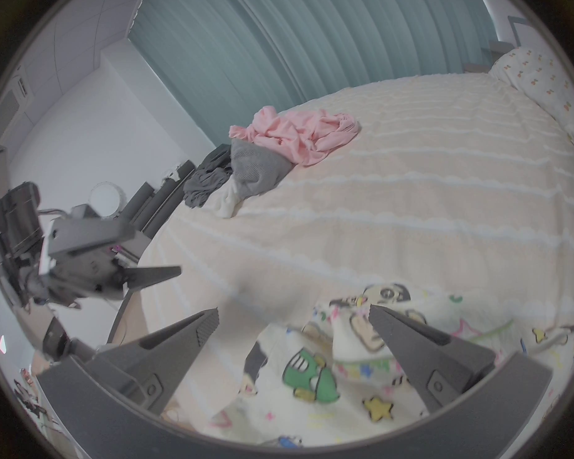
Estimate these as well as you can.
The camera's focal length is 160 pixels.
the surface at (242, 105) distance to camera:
145.1 centimeters
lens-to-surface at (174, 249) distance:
45.5 centimeters
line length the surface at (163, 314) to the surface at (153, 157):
238.1 centimeters
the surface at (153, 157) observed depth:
168.4 centimeters
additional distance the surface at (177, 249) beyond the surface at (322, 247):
24.6 centimeters
